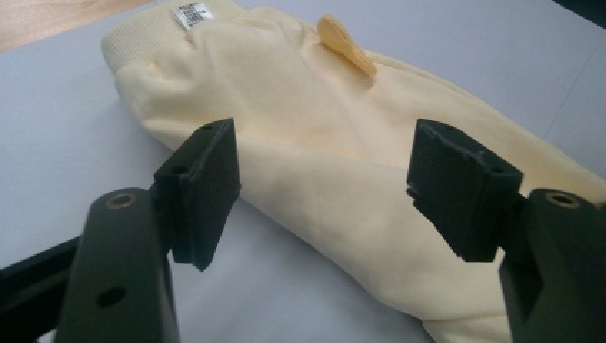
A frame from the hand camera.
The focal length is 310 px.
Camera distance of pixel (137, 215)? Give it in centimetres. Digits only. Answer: 7.0
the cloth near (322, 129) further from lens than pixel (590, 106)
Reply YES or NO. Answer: NO
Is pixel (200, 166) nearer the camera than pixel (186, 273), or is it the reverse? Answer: pixel (200, 166)
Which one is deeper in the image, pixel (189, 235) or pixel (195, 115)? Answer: pixel (195, 115)
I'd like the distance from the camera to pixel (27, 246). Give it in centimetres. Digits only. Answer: 14.3
